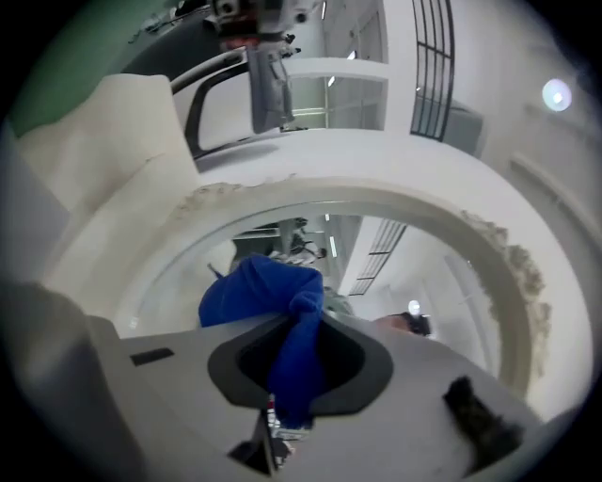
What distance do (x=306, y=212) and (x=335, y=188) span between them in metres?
0.072

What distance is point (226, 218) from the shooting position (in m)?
0.242

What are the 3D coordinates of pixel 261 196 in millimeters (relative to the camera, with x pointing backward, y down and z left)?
(-253, -83, 77)

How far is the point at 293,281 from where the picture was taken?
109mm

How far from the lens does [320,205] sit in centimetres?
27.2

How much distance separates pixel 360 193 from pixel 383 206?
0.054 m

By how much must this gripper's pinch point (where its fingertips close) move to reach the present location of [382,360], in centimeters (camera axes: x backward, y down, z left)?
(6.2, -0.2, -4.0)

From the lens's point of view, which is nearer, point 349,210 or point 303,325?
point 303,325

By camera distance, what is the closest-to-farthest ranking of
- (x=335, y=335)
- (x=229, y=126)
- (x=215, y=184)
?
1. (x=335, y=335)
2. (x=215, y=184)
3. (x=229, y=126)

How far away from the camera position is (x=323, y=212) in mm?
281

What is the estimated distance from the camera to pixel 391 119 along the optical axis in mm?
1427

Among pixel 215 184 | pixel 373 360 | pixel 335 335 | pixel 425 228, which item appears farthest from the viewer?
pixel 215 184

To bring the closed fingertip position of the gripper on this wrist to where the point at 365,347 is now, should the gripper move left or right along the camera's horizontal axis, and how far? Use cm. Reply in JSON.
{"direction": "right", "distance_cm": 3.7}

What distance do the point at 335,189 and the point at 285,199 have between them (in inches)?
3.76

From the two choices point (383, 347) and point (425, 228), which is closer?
point (383, 347)

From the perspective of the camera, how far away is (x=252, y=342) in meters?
0.062

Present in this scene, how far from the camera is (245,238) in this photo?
0.880 m

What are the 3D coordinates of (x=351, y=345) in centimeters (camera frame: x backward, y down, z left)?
(-6.3, 5.6, -2.5)

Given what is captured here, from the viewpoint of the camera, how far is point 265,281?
109 millimetres

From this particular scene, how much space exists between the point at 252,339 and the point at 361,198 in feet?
0.894

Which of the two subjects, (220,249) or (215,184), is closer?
(215,184)

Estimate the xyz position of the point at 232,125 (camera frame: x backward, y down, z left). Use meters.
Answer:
(-0.478, -0.498, 0.305)

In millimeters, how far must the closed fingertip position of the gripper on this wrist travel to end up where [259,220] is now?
202

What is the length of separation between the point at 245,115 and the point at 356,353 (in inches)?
29.23

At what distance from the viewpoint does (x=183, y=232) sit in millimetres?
210

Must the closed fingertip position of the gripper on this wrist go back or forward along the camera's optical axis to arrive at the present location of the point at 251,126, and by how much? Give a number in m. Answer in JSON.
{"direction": "forward", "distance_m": 0.394}
